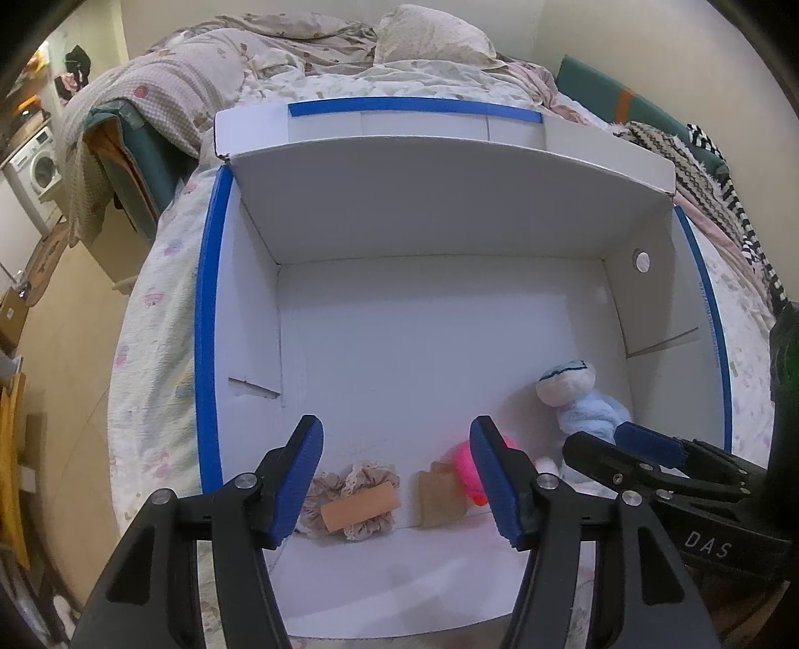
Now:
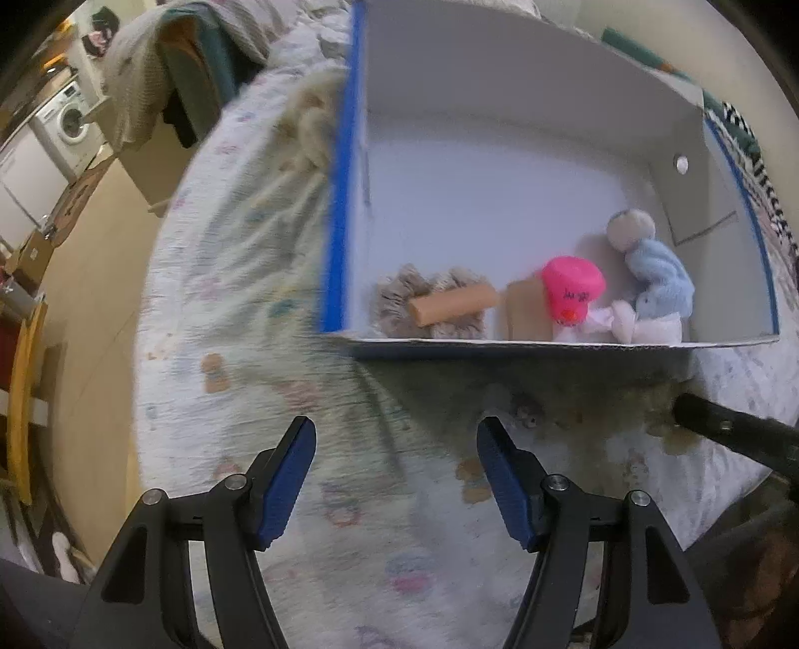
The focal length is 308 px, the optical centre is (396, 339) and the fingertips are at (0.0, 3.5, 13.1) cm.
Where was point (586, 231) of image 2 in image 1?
[514, 385]
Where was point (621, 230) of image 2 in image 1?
[551, 395]
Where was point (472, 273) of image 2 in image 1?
[380, 466]
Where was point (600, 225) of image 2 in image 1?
[534, 371]
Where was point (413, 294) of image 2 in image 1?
[326, 492]
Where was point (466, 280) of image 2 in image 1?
[375, 474]
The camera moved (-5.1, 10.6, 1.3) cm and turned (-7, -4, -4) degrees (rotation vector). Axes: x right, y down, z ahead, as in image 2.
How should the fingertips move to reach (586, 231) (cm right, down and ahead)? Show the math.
Match in image 1: (514, 385)
Lens distortion: too large to triangulate
Estimated depth ≈ 21.2 cm
Right of the camera ≈ 16.0 cm
Down from the camera ≈ -9.1 cm
From the fingertips = (right, down, depth) - fingertips = (16.0, -9.1, 21.2) - (0.0, 3.5, 13.1) = (16.0, -12.6, 8.1) cm
Between the fingers? no
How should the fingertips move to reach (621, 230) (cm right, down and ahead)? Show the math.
Match in image 1: (551, 395)
Lens distortion: too large to triangulate
Estimated depth ≈ 18.0 cm
Right of the camera ≈ 17.4 cm
Down from the camera ≈ -8.4 cm
From the fingertips = (right, down, depth) - fingertips = (17.4, -8.4, 18.0) - (0.0, 3.5, 13.1) = (17.4, -11.9, 4.9) cm
Between the fingers? no
